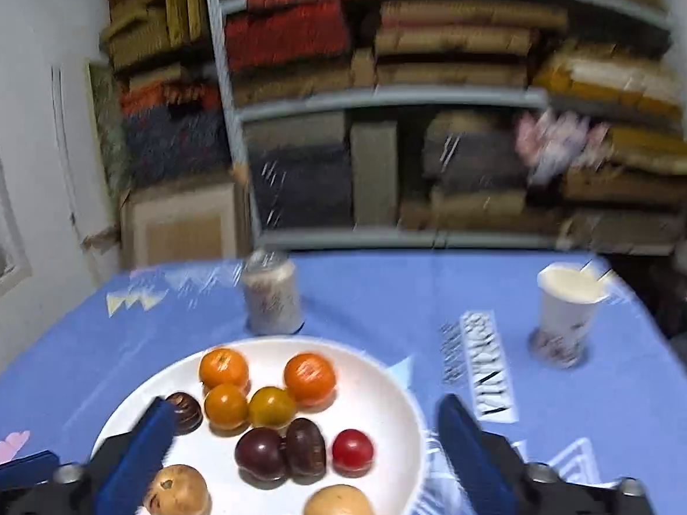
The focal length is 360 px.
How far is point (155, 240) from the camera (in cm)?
144.9
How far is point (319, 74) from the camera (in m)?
1.075
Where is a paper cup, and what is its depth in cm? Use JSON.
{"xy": [571, 292], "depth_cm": 26.5}
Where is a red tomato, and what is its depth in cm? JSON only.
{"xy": [351, 452], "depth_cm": 23.0}
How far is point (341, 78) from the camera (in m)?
1.068
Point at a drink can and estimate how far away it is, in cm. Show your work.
Location: (270, 289)
Opposite edges: (244, 296), (296, 288)
Apparent size = sqrt((296 - 244)^2 + (296 - 288)^2) = 53 px
True size: about 6.0 cm
Depth = focal length * true size / apparent size = 360 * 6.0 / 53 = 40.8 cm
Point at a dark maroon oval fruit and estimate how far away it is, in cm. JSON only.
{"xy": [257, 455], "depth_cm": 22.8}
